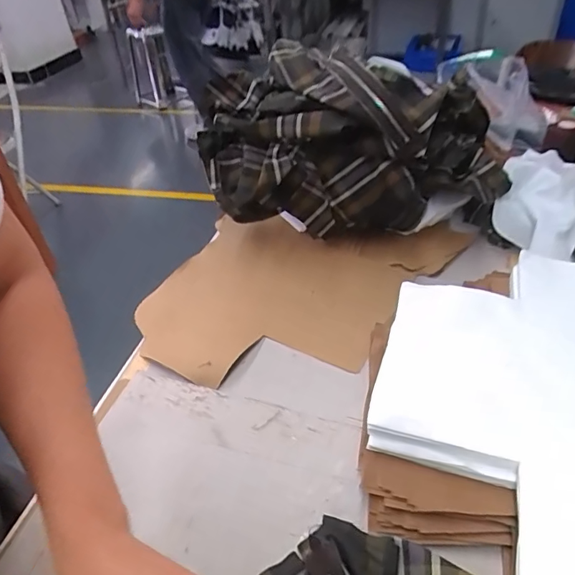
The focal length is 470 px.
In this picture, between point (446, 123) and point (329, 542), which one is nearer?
point (329, 542)

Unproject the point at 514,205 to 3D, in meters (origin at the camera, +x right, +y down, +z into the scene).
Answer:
(0.327, -0.118, 0.683)

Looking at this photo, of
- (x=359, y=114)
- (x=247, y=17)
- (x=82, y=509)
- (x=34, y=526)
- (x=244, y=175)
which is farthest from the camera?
(x=247, y=17)

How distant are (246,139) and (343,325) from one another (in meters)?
0.302

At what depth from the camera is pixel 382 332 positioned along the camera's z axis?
591mm

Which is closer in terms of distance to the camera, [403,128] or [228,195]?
[403,128]

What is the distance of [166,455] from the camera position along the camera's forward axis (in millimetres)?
480

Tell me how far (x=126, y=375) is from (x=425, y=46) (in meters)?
2.360

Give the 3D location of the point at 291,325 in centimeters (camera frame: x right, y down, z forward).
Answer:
(0.6, 5.4, 66.2)

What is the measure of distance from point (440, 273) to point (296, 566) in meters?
0.436

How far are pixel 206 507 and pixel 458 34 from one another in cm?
234.1

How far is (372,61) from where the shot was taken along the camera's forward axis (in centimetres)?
62.1

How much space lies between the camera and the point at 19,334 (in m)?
0.326

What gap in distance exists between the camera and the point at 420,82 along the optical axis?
63.7cm

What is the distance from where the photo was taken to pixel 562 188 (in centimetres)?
67.6

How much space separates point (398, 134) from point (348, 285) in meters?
0.221

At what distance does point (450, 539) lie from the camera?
40.2cm

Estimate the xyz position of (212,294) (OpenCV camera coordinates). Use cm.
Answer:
(-11.1, 1.1, 70.2)

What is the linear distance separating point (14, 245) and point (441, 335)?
421mm

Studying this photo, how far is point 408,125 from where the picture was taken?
1.977 feet

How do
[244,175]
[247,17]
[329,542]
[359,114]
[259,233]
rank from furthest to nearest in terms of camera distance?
[247,17]
[259,233]
[244,175]
[359,114]
[329,542]

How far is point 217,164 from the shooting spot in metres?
0.689
